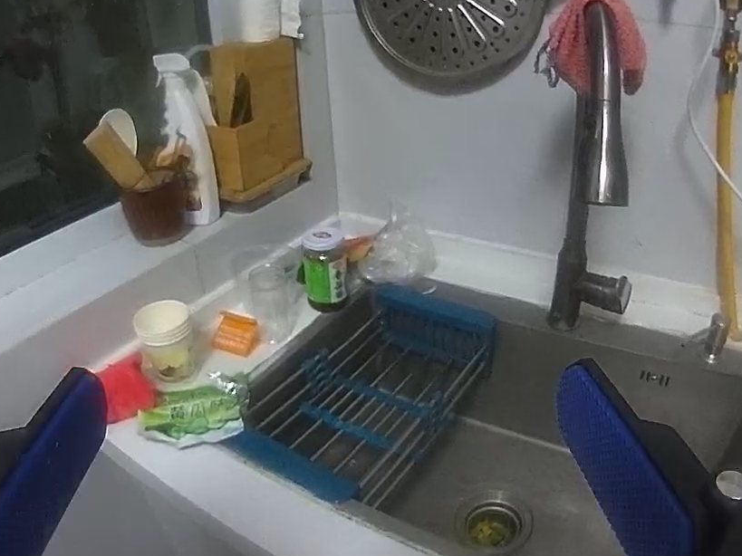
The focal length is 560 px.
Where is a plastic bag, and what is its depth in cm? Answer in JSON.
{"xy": [402, 254], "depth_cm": 86.6}
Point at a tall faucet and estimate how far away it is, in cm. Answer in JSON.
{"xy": [598, 167], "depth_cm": 44.6}
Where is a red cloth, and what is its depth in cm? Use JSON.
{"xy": [568, 33], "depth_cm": 50.6}
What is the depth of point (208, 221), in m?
0.84
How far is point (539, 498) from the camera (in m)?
0.69
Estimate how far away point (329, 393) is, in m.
0.77
